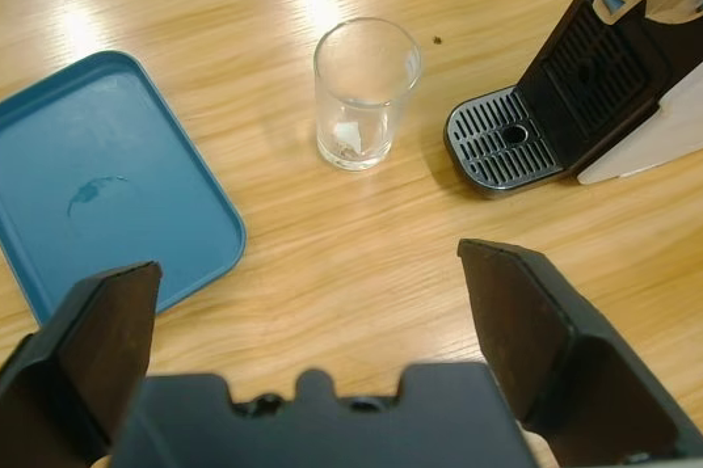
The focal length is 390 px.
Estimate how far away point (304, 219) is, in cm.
32.1
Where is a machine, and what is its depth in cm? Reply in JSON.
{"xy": [614, 98], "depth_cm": 24.5}
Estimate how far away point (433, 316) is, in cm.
30.3
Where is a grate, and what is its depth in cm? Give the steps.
Position in the image: (497, 144)
Opposite edges: (471, 100), (521, 185)
Apparent size = sqrt((521 - 471)^2 + (185 - 100)^2) = 99 px
Physical size: about 8.1 cm
Distance = focal length * physical size / apparent size = 390 * 8.1 / 99 = 31.9 cm
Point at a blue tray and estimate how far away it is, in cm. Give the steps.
Position in the image: (89, 177)
Opposite edges: (2, 247), (194, 146)
Apparent size = sqrt((194 - 2)^2 + (247 - 146)^2) = 217 px
Physical size: about 17.2 cm
Distance = focal length * physical size / apparent size = 390 * 17.2 / 217 = 30.9 cm
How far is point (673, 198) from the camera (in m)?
0.33
